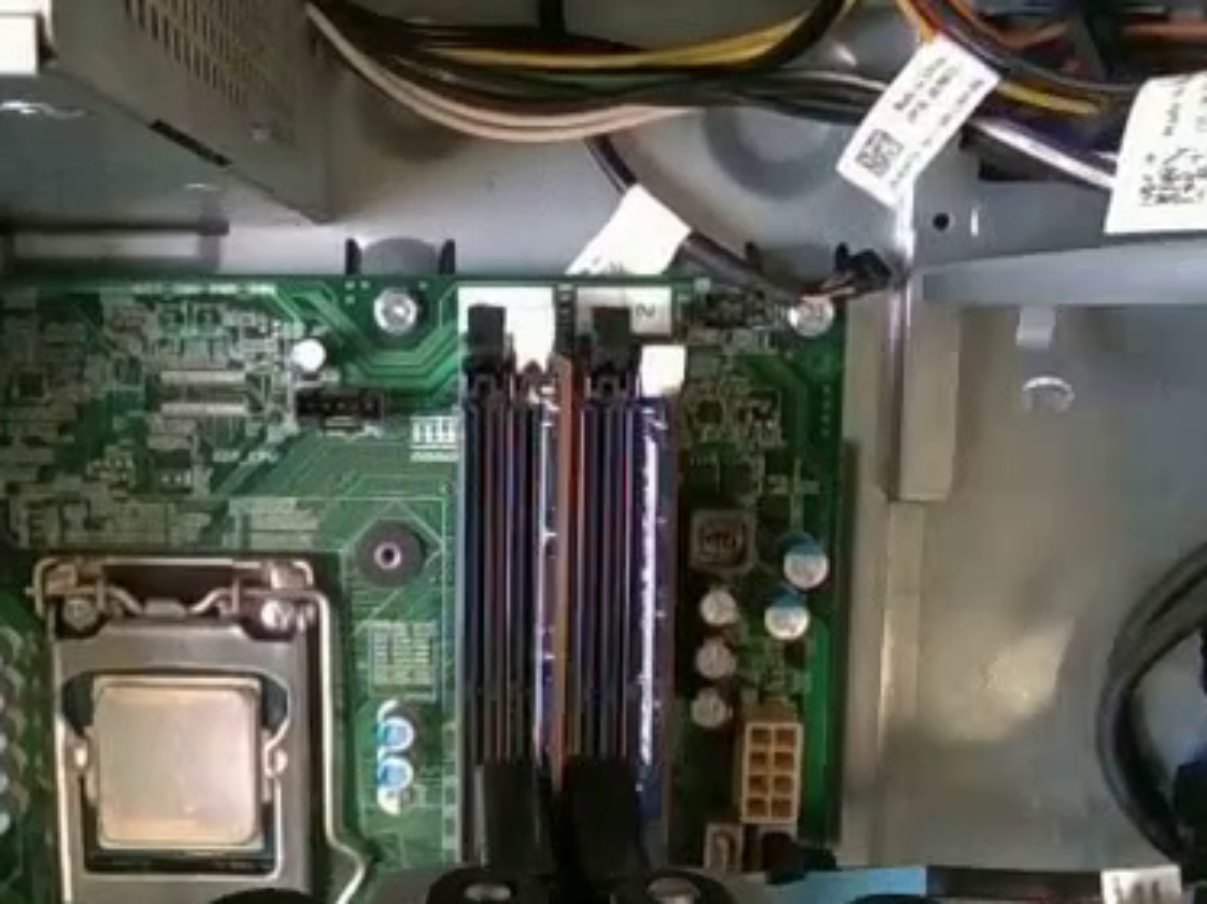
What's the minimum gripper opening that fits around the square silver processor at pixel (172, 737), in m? 0.030 metres
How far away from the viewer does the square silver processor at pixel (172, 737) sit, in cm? 22.9 centimetres
